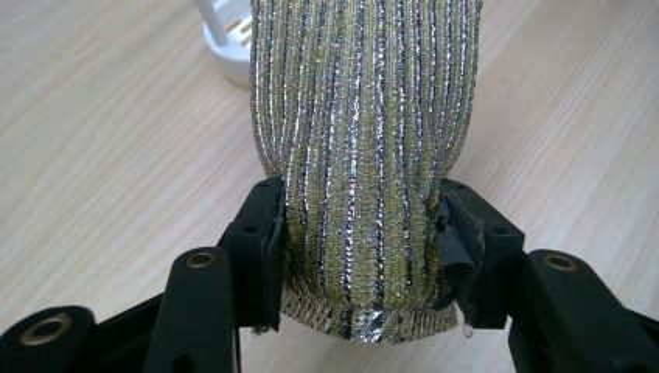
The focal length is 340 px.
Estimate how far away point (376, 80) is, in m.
0.083
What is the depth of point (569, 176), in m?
0.169
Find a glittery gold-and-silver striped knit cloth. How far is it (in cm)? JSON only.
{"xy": [364, 64], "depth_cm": 8.3}
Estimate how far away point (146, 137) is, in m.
0.208
